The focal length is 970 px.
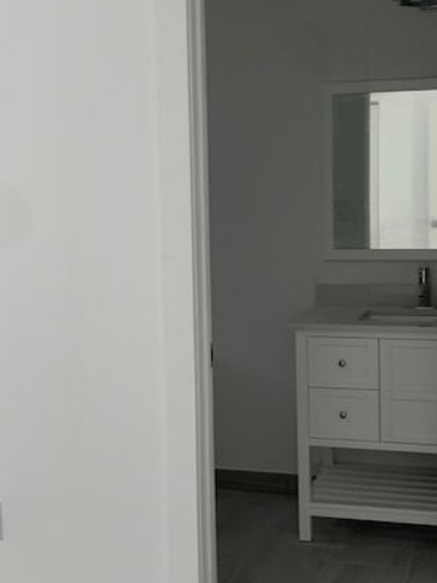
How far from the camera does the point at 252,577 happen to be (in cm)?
345

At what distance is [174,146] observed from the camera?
97.2 inches

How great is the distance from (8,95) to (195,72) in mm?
530

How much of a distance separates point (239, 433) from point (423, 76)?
1.78 meters

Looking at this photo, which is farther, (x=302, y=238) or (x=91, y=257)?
(x=302, y=238)

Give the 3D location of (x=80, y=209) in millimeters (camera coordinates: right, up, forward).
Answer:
(-368, 221, 2595)

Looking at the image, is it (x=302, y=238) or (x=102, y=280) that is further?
(x=302, y=238)

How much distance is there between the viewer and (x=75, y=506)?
272cm

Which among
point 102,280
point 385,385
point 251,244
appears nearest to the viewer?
point 102,280

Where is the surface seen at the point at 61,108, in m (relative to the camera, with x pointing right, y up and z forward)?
(-0.42, 0.49, 2.57)

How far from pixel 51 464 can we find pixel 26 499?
0.13m

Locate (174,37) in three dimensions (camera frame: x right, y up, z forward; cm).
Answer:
(-11, 64, 243)

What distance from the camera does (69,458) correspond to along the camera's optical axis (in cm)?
271

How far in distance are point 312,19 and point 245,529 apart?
2.15 meters

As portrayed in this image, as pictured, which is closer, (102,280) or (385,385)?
(102,280)

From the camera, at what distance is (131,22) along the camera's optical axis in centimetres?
248

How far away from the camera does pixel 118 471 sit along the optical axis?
105 inches

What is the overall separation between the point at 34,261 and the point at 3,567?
2.96ft

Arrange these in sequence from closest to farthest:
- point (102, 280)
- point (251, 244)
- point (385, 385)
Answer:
point (102, 280) → point (385, 385) → point (251, 244)

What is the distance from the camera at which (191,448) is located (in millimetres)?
2568

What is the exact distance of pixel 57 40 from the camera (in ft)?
8.36

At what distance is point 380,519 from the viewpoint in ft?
11.9

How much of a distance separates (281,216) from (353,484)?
120 cm
